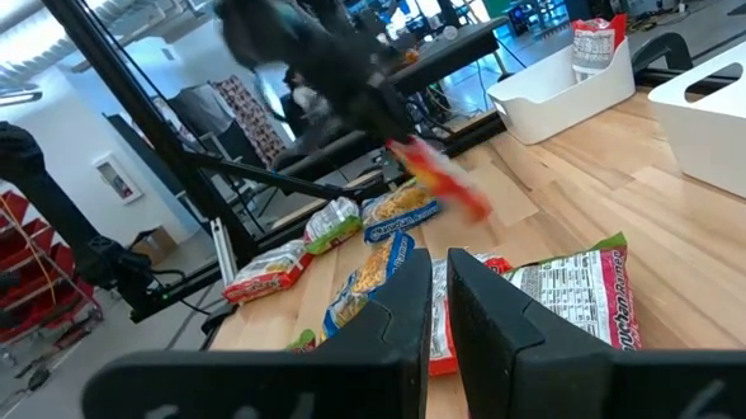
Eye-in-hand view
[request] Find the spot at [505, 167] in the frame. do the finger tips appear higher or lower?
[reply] lower
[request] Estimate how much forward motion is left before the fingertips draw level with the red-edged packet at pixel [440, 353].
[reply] about 5.2 inches
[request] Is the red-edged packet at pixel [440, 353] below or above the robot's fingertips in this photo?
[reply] below
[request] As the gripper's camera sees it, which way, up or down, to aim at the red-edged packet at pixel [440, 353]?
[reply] down
